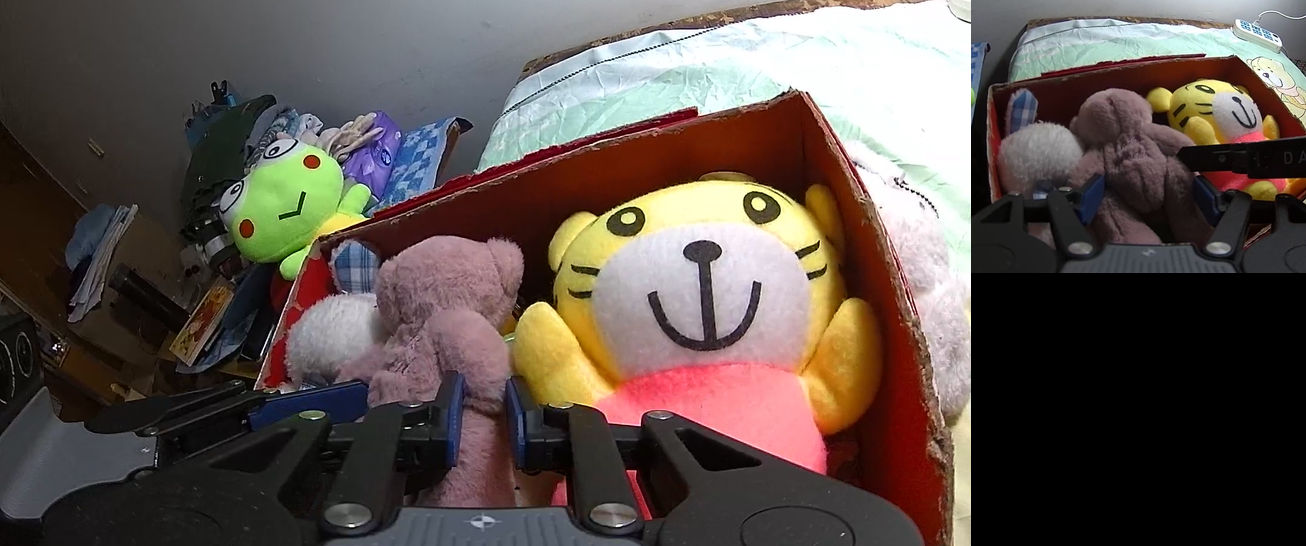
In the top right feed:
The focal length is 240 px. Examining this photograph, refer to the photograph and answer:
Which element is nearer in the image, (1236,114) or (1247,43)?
(1236,114)

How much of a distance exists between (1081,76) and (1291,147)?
0.178 metres

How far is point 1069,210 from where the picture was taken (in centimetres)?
8.7

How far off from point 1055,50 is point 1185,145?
387mm

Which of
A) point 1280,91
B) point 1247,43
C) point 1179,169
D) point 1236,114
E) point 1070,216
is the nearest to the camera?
point 1070,216

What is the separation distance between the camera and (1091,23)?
503 mm

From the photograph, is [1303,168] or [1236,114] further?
[1236,114]

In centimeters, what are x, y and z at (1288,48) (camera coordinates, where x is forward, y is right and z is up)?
(89.4, 71.4, 41.2)

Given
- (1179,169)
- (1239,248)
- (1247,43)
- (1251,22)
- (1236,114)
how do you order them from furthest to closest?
(1251,22)
(1247,43)
(1236,114)
(1179,169)
(1239,248)

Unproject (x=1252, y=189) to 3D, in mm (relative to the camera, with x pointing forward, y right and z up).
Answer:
(148, 79, -38)

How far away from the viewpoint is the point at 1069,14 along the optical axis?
0.546m

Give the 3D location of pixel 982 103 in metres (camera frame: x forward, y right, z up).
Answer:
(0.656, -0.527, 0.101)

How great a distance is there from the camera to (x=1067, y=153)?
0.510ft

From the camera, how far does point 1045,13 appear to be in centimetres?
52.2

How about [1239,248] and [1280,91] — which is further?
[1280,91]

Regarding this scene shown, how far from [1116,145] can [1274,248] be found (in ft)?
0.430

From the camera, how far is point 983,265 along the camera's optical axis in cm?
4.7

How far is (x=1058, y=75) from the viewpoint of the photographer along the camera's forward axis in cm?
19.9

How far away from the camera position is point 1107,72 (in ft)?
0.704

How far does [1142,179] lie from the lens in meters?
0.154

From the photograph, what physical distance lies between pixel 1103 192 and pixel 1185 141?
0.069 metres

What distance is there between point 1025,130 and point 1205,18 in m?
0.710

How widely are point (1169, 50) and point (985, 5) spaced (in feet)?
1.599
